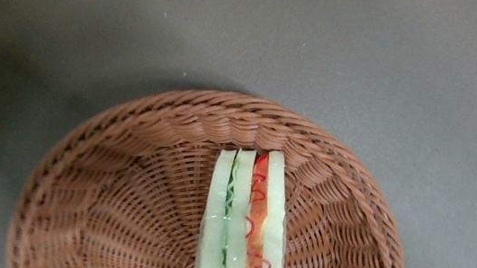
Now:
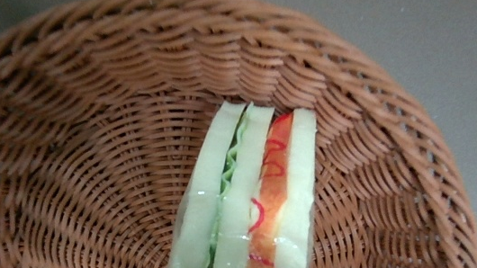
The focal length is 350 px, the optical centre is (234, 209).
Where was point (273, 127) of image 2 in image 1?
[256, 165]
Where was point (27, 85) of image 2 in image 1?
[93, 154]
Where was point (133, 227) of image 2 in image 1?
[165, 239]
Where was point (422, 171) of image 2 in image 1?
[353, 188]
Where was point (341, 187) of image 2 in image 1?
[309, 198]
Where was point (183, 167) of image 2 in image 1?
[197, 195]
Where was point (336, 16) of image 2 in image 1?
[294, 80]
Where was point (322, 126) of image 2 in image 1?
[289, 160]
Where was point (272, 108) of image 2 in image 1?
[254, 151]
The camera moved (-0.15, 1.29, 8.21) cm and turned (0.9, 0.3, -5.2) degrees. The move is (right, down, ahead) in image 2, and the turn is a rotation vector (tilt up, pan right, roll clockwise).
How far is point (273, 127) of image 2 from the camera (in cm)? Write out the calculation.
Same point in image 1: (256, 165)
Lens distortion: small
With the camera's turn undone = (256, 165) rotated by (-0.9, -0.3, 5.2) degrees = (258, 173)
Disparity in y = 173 - 127 = 46 px
Pixels from centre = 173 - 209 = -36 px
Depth = (focal length * move down - pixels from centre * move ahead) / disparity = (350 * 1.29 - (-36) * 8.21) / 46 = (451.5 - (-295.56)) / 46 = 747.06 / 46 = 16.2 cm
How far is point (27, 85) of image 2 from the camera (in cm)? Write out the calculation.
Same point in image 1: (93, 154)
Lens distortion: small
With the camera's turn undone = (93, 154) rotated by (-0.9, -0.3, 5.2) degrees = (97, 147)
Disparity in x = 97 - 27 = 70 px
Pixels from centre = 97 - 234 = -137 px
Depth = (focal length * move right - pixels from centre * move ahead) / disparity = (350 * (-0.15) - (-137) * 8.21) / 70 = (-52.5 - (-1124.77)) / 70 = 1072.27 / 70 = 15.3 cm
